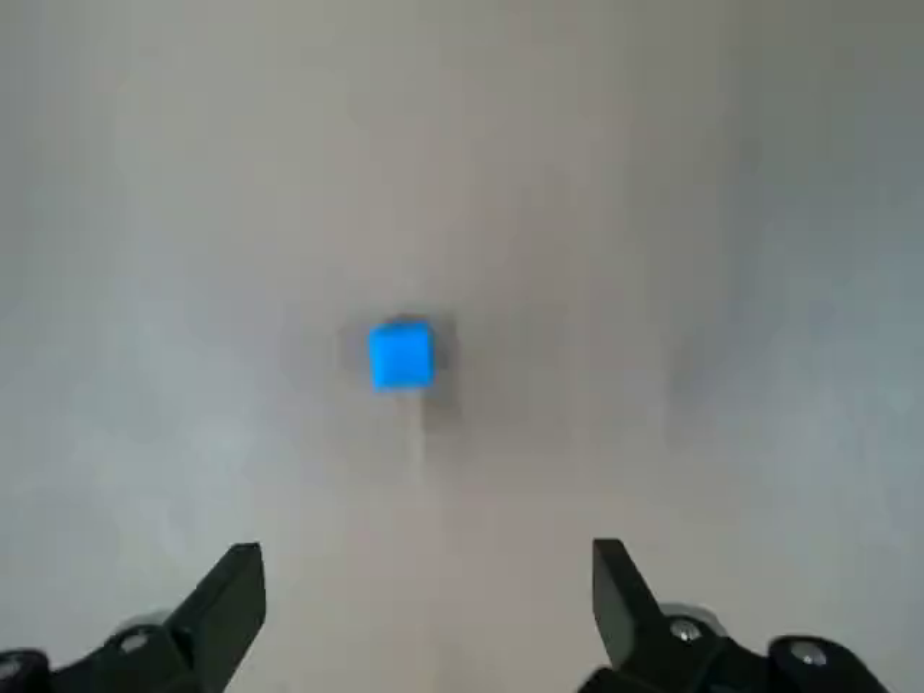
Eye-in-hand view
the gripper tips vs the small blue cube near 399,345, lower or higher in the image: lower
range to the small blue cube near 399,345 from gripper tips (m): 0.070
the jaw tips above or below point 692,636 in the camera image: above
